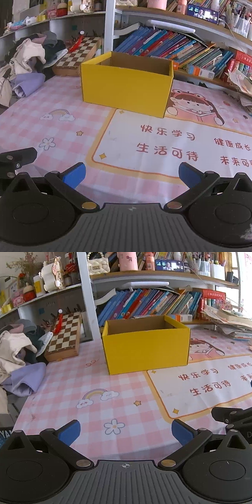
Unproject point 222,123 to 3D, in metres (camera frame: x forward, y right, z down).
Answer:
(0.386, 0.303, -0.009)

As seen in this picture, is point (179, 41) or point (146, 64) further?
point (179, 41)

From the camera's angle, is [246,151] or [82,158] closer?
[82,158]

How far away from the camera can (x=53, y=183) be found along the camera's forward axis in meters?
0.068

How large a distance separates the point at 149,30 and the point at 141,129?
0.570m

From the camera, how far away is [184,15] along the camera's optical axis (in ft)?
1.543

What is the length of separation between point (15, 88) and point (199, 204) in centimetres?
62.8

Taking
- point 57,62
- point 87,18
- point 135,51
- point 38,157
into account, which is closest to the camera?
point 38,157

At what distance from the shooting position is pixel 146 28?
606 millimetres

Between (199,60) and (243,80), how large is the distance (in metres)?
0.254

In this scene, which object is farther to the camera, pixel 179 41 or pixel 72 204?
pixel 179 41

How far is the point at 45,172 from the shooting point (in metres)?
0.232

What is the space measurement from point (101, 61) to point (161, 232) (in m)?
0.490

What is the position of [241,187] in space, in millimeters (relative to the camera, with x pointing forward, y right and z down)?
(60, 69, 37)

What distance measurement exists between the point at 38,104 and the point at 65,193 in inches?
16.98

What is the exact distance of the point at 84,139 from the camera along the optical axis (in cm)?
30.0

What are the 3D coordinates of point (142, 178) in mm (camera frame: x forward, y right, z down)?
(237, 28, 90)

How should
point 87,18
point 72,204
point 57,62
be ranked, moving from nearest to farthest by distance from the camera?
point 72,204
point 57,62
point 87,18

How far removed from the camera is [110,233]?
0.037 m

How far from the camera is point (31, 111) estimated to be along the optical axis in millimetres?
370

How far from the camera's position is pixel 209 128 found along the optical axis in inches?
14.29

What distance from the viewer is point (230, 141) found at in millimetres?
324

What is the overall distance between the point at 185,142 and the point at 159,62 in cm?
31.5
